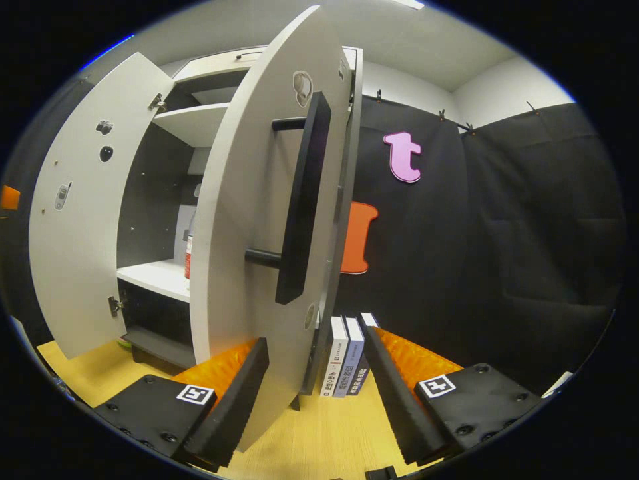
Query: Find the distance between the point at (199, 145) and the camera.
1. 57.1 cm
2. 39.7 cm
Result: 1.
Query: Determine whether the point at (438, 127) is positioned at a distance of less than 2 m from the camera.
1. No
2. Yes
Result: 2.
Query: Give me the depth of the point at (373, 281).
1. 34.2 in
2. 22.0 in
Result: 1.
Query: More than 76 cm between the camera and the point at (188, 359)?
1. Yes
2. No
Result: 2.
